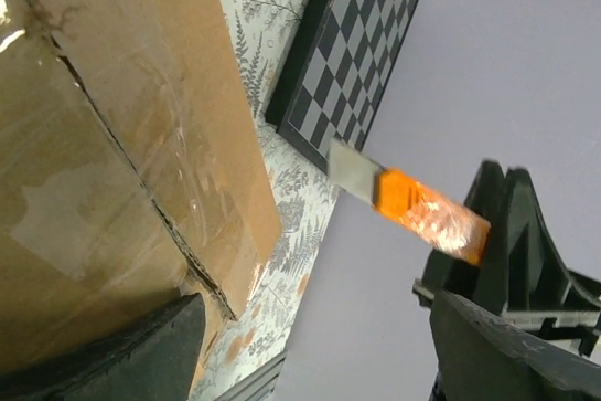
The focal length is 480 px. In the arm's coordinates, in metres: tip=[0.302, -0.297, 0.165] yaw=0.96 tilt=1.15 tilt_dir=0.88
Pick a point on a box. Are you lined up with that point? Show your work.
Box: pixel (62, 193)
Spot straight below the gripper: (213, 261)
Gap right in the image ≈ -0.029 m
Gap up in the image ≈ 0.063 m
Image right, in the arm's axes = (cos(yaw), sin(yaw)) = (cos(0.96), sin(0.96)) = (0.574, 0.819)
Image up, in the arm's axes = (-sin(yaw), cos(yaw)) = (-0.819, 0.574)
Move = gap right × image right + gap up × image up = -0.029 × (0.574, 0.819) + 0.063 × (-0.819, 0.574) = (-0.068, 0.012) m
New position = tip + move = (0.302, -0.297) + (-0.068, 0.012) = (0.234, -0.285) m
Distance to move = √((-0.068)² + 0.012²) = 0.069 m
Lined up (within 0.02 m)? 0.069 ≥ 0.02, so no
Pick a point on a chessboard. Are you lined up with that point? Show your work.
Chessboard: pixel (361, 6)
Spot straight below the gripper: (213, 261)
Gap right in the image ≈ 0.390 m
Gap up in the image ≈ -0.119 m, after correcting for the viewing angle (in raw pixels, the point is above the landing spot)
Image right, in the arm's axes = (cos(yaw), sin(yaw)) = (cos(0.96), sin(0.96)) = (0.574, 0.819)
Image up, in the arm's axes = (-sin(yaw), cos(yaw)) = (-0.819, 0.574)
Move = gap right × image right + gap up × image up = 0.390 × (0.574, 0.819) + (-0.119) × (-0.819, 0.574) = (0.321, 0.251) m
New position = tip + move = (0.302, -0.297) + (0.321, 0.251) = (0.623, -0.046) m
Distance to move = √(0.321² + 0.251²) = 0.407 m
Lined up (within 0.02 m)? 0.407 ≥ 0.02, so no
